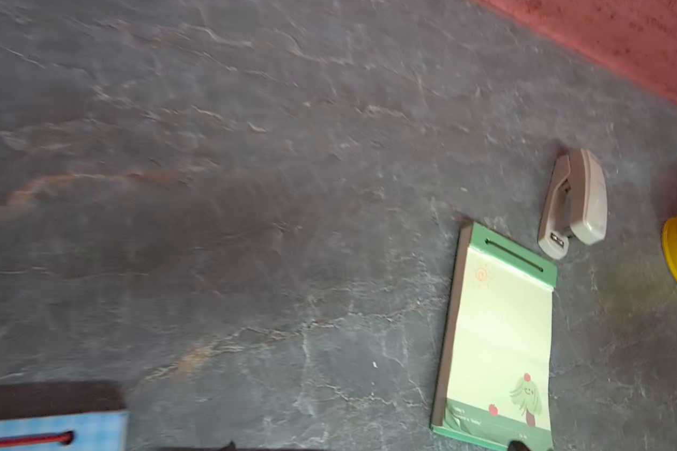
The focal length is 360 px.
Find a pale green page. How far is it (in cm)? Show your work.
Location: (502, 338)
Edges: (496, 446), (518, 270)
Span in pixels = √((518 − 496)² + (446 − 270)²) = 177 px
Real span ≈ 12.5 cm
Depth = focal length × real span ÷ span in pixels = 360 × 12.5 ÷ 177 = 25.4 cm
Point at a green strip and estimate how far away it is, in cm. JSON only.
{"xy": [491, 242], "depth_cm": 28.8}
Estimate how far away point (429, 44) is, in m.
0.339
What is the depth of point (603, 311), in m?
0.349
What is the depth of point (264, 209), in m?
0.232
